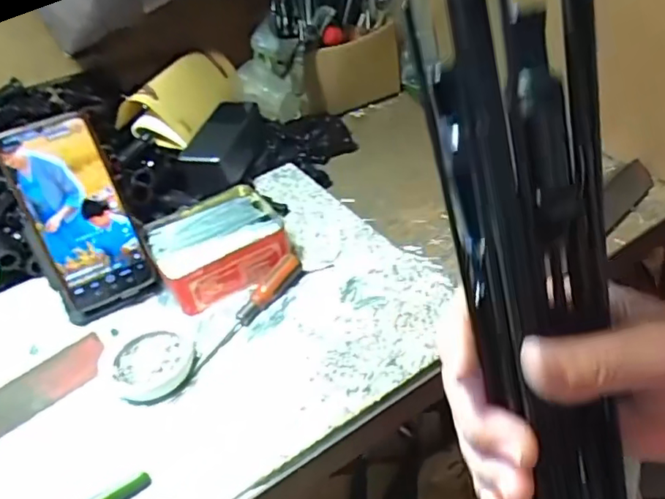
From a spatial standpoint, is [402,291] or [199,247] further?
[199,247]

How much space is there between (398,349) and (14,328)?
0.38 m

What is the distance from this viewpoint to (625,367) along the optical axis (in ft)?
0.61

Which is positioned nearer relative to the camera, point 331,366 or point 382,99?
point 331,366

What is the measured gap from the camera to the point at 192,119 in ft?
2.94

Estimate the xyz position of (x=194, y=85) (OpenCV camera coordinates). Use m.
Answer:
(-0.200, -0.237, 0.852)

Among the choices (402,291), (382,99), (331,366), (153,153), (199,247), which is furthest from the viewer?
(382,99)

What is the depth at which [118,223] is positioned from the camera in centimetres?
55.3

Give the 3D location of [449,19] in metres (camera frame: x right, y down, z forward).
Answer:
(0.034, -0.067, 0.167)

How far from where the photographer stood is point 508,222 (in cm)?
18.7

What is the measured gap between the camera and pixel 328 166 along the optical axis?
74.8 centimetres

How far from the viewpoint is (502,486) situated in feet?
0.66

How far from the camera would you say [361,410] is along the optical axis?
443mm

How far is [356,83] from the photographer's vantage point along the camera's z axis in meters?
0.83

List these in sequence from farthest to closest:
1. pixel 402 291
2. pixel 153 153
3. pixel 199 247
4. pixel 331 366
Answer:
pixel 153 153, pixel 199 247, pixel 402 291, pixel 331 366

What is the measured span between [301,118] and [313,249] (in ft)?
0.96

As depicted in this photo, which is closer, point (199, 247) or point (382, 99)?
point (199, 247)

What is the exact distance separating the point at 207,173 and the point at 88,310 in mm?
193

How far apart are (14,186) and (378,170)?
385 millimetres

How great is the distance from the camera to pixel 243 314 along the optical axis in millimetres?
524

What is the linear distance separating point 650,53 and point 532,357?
1.533ft

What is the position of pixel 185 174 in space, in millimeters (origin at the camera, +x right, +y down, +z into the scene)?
(-165, -84, 661)

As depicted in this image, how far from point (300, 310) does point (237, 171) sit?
24.6cm
